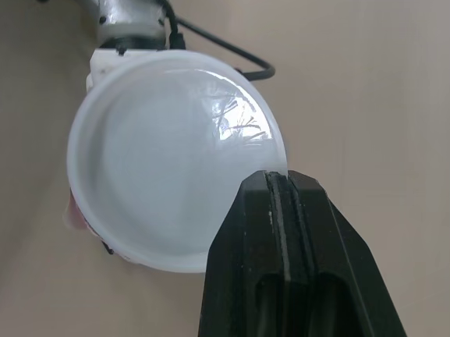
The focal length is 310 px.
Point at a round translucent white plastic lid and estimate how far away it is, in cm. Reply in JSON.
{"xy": [168, 134], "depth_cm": 10.6}
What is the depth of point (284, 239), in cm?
6.3
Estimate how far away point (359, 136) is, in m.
0.338
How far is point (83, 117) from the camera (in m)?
0.093
